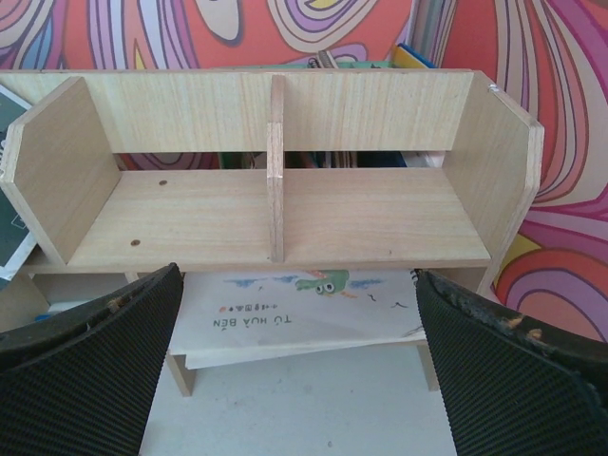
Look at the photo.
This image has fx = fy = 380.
Input: What's the approach-axis offset to the spiral sketchbook at (x=252, y=315) from the fingertips?
Output: The spiral sketchbook at (x=252, y=315) is 0.112 metres ahead.
Input: Would a 0.11 metres advance of the TCP along its approach vector fall short of the low pale plywood bookshelf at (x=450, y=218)? Yes or no?
Output: Yes.
Input: Which way should the end effector shift to line up with the low pale plywood bookshelf, left or right?
Output: right
Input: how much to nudge the hand left or right for the spiral sketchbook at (x=252, y=315)
Output: Approximately 0.056 metres left.
